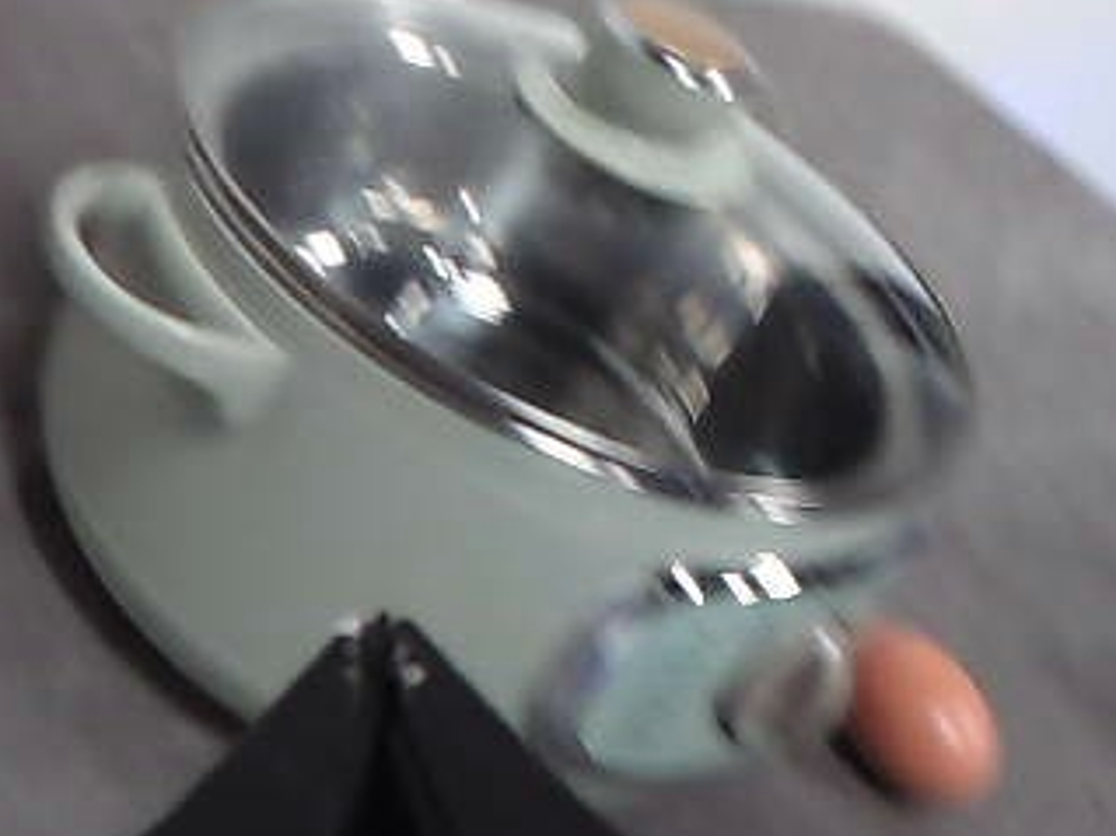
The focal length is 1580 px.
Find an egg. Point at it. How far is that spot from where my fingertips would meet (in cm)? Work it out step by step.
Where the fingertips would meet: at (377, 675), depth: about 13.3 cm
Egg: at (925, 729), depth: about 49.7 cm
Forward = object depth - fingertip depth = 49.7 - 13.3 = 36.4 cm
Right of the fingertips: about 17.0 cm
Down from the fingertips: about 9.0 cm
Distance = sqrt(forward^2 + right^2 + down^2) = sqrt(36.4^2 + 17.0^2 + 9.0^2) = 41.2 cm
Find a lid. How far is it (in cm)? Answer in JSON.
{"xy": [474, 239], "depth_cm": 49.9}
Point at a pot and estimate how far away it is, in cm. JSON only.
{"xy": [537, 197], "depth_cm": 44.2}
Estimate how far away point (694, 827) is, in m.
0.464
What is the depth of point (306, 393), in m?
0.358
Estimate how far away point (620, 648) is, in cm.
36.5
